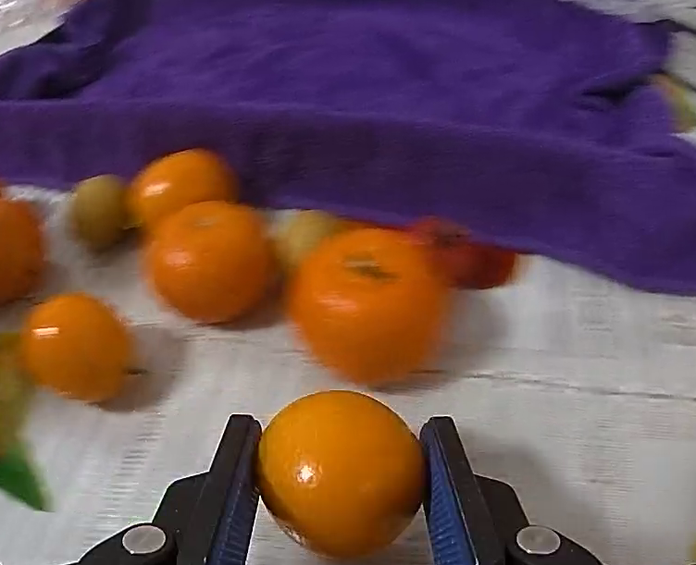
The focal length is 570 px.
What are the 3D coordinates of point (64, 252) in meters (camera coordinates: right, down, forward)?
(-0.111, -0.012, 0.205)

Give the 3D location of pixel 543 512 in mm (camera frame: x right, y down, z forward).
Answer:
(49, 57, 129)

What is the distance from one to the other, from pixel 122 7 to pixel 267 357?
0.979 feet

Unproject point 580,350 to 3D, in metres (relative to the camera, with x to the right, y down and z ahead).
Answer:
(0.070, 0.021, 0.162)

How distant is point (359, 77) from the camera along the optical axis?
27.2 cm

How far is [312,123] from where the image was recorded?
18.8cm

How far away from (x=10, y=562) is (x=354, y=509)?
0.10 meters

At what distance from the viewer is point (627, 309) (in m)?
0.17

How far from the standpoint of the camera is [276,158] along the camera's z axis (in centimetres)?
19.9

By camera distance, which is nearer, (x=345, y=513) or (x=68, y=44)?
(x=345, y=513)

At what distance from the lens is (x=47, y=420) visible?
152mm

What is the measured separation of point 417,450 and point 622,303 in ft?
0.34

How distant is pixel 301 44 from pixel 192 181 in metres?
0.16

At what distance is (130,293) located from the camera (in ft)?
0.62

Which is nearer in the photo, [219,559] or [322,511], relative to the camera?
[219,559]

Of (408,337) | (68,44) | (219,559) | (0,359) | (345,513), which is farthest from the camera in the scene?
(68,44)

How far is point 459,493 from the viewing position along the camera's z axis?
0.291 ft

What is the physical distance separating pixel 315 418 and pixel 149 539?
0.134ft

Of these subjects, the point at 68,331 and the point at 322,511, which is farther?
the point at 68,331

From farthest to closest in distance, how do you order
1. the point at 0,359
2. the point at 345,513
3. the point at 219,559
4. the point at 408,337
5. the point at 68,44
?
1. the point at 68,44
2. the point at 0,359
3. the point at 408,337
4. the point at 345,513
5. the point at 219,559

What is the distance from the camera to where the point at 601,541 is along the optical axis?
121mm

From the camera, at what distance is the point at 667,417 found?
5.62 inches

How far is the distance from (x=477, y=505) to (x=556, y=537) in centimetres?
1.4
